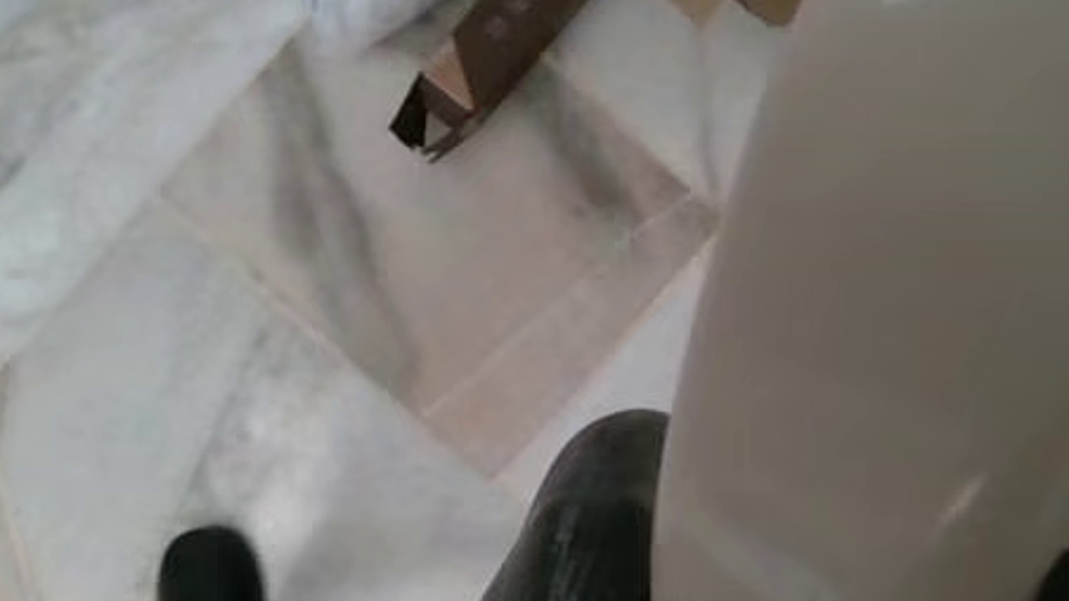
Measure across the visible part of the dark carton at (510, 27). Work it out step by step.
True span ≈ 5.6 cm
Endpoints: (476, 0), (542, 54)
Span in pixels = √((542 - 476)² + (54 - 0)²) = 85 px
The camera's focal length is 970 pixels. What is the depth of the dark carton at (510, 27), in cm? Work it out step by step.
Depth = focal length · true span / span in pixels = 970 · 5.6 / 85 = 63.9 cm
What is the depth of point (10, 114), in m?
0.72
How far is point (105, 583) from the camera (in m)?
0.70
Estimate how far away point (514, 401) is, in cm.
68.7
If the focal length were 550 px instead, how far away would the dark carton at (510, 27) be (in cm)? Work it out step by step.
Depth = focal length · true span / span in pixels = 550 · 5.6 / 85 = 36.2 cm
